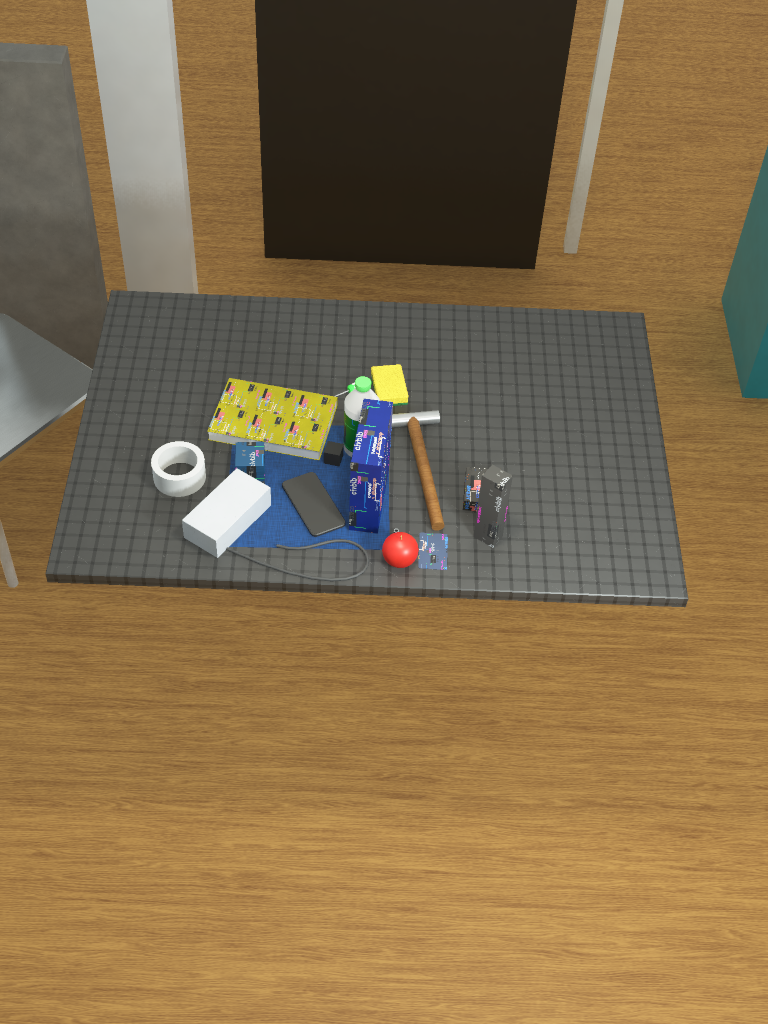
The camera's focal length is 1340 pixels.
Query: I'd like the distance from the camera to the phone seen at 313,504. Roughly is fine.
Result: 2.6 m
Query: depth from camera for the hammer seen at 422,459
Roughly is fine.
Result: 2.6 m
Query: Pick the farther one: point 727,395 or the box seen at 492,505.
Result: point 727,395
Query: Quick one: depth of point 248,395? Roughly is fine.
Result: 2.7 m
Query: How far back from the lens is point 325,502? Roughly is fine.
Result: 2.6 m
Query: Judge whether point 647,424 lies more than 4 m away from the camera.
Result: nope
